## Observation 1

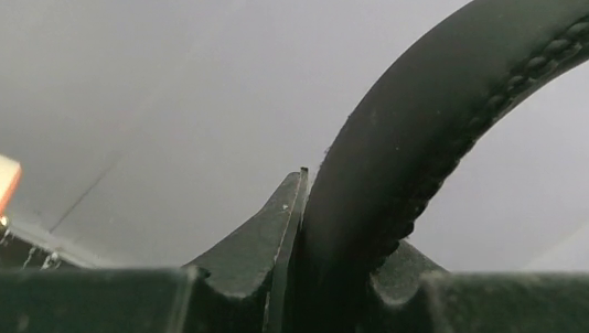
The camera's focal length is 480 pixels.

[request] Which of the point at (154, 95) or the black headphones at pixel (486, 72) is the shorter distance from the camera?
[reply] the black headphones at pixel (486, 72)
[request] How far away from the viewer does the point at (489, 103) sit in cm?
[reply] 7.0 cm
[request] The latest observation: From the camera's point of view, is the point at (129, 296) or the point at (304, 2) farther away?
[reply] the point at (304, 2)
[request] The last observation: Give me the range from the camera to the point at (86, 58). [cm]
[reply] 71.5 cm
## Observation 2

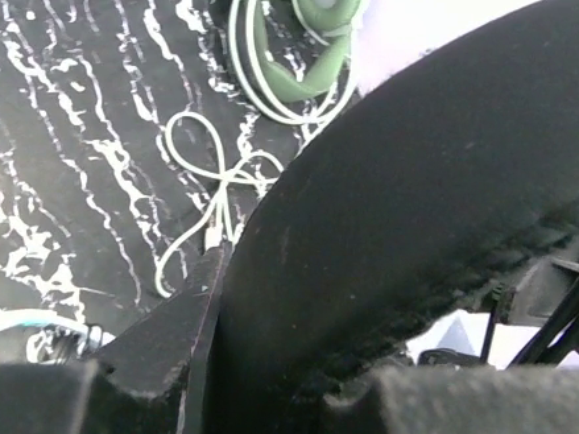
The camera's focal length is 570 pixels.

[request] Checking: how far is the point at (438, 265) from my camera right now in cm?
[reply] 5.8 cm
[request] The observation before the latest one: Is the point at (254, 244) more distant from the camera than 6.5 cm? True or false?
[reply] true
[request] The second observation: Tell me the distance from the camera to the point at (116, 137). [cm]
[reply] 49.1 cm
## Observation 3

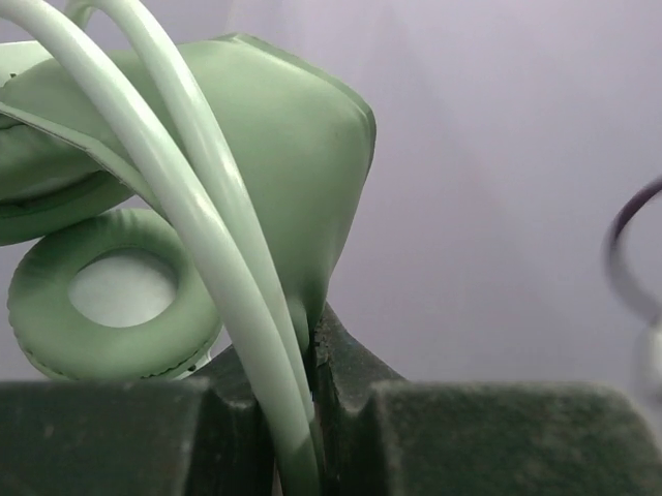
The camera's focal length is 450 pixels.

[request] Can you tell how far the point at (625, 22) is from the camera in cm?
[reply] 46.6 cm
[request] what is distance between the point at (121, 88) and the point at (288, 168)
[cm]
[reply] 4.1 cm
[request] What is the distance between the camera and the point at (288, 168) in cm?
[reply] 10.4 cm
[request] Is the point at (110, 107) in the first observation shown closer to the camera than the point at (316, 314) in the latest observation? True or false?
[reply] false
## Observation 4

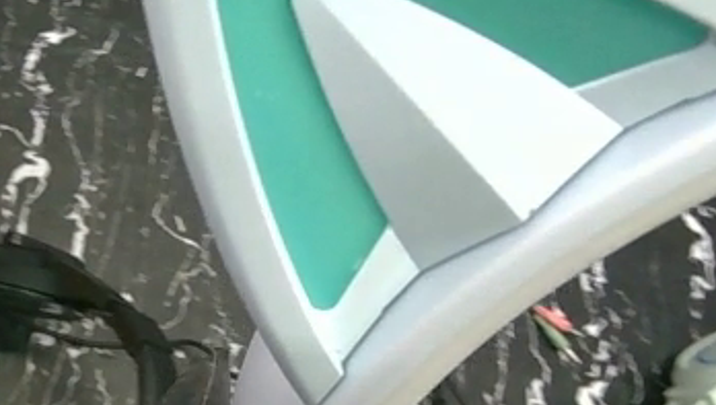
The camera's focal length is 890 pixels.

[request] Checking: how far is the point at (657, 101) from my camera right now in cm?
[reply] 7.6 cm
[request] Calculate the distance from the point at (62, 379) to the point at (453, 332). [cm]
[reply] 47.4 cm
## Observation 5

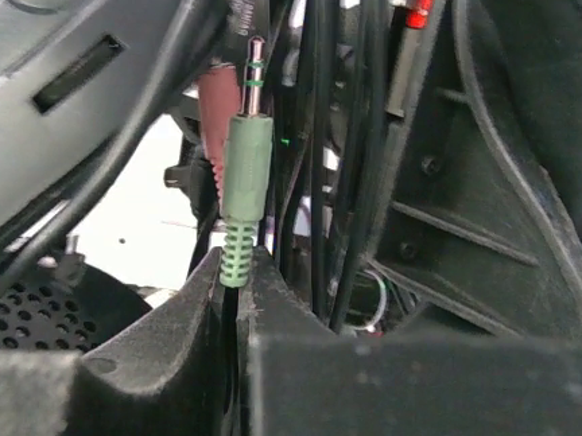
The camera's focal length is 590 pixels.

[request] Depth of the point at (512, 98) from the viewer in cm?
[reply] 16.8 cm
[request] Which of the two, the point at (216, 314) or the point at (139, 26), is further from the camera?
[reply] the point at (216, 314)
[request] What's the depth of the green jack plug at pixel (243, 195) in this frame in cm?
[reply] 11.9 cm
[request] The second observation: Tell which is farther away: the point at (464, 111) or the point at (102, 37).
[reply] the point at (102, 37)
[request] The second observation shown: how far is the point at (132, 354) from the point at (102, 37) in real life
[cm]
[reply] 47.9 cm
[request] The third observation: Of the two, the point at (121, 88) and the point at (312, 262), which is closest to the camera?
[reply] the point at (121, 88)
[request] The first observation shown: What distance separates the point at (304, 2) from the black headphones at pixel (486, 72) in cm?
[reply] 66.3 cm
